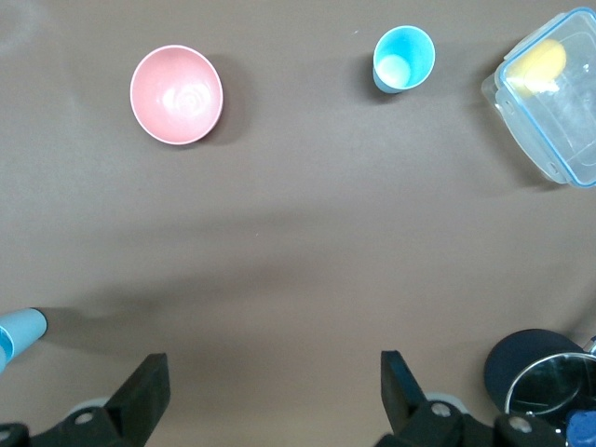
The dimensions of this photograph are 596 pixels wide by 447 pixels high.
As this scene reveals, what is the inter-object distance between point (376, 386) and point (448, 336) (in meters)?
0.146

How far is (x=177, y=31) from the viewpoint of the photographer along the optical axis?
1.766 feet

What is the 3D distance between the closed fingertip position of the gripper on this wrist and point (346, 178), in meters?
0.420

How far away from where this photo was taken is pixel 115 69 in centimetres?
55.3

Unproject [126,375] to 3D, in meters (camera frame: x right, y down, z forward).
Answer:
(-0.309, 0.268, 0.635)

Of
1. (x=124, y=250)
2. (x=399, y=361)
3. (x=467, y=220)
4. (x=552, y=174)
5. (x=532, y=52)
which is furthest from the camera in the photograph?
(x=124, y=250)

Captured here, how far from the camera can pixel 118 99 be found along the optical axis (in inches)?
22.05

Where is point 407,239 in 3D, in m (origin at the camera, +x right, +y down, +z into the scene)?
(0.167, 0.023, 0.562)

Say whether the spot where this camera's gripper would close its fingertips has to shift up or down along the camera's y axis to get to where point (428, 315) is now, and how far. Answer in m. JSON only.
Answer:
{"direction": "down", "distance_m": 0.086}

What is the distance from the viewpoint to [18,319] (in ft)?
1.868

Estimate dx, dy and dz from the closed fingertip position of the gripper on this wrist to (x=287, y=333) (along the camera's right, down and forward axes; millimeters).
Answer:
(-11, 122, 437)

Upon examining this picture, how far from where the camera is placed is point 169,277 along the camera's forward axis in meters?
0.600

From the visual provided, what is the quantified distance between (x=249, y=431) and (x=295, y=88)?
1.926 feet

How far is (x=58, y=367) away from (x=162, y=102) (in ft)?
1.662

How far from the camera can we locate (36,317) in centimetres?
60.3

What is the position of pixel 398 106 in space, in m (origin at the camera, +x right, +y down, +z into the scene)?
(0.145, -0.175, 0.532)

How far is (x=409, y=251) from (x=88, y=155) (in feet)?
1.755

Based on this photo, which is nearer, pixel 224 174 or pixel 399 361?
pixel 399 361

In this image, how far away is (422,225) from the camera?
557 mm

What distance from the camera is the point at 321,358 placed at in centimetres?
60.3

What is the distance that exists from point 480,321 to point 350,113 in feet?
1.275

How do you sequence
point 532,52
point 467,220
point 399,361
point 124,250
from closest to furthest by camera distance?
1. point 399,361
2. point 532,52
3. point 467,220
4. point 124,250

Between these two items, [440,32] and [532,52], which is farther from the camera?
[440,32]

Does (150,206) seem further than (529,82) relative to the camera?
Yes

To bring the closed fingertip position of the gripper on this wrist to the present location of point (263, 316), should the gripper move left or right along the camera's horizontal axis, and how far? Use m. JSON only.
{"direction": "left", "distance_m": 0.051}

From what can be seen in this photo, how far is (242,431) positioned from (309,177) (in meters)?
0.464

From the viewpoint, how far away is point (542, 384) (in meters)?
0.551
